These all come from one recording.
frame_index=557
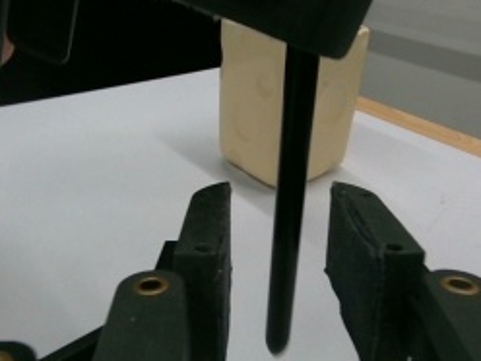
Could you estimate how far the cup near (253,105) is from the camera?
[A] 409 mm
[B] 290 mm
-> B
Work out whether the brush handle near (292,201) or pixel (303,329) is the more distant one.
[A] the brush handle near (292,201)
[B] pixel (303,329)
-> B
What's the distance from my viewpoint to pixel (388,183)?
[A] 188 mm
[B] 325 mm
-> B
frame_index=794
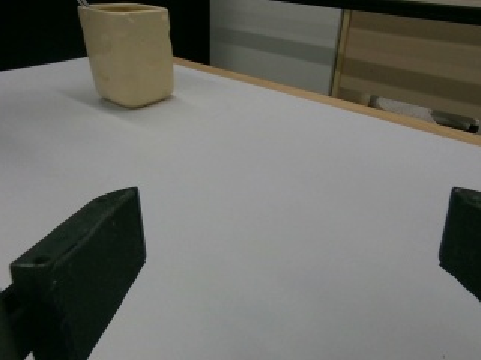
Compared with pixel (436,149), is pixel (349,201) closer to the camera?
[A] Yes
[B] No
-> A
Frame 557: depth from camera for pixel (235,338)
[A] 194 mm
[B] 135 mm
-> A
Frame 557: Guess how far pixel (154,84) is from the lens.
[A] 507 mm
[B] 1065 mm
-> A
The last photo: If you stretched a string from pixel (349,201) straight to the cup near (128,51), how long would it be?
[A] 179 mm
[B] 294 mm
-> B
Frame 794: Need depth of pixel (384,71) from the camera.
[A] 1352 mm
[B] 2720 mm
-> A
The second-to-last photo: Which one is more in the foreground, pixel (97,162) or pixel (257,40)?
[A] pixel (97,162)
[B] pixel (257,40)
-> B
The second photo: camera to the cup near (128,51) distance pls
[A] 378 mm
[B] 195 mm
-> A
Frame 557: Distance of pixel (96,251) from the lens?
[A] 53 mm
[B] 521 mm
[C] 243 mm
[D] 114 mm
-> C
